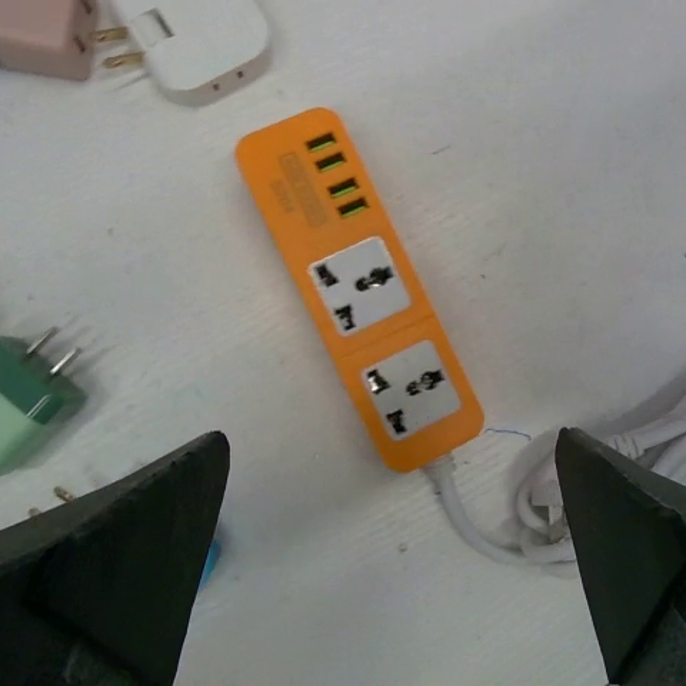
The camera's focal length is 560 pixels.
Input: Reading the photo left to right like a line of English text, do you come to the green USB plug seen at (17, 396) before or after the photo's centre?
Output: before
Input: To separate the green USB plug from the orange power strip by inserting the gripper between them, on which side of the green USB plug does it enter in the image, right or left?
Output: right
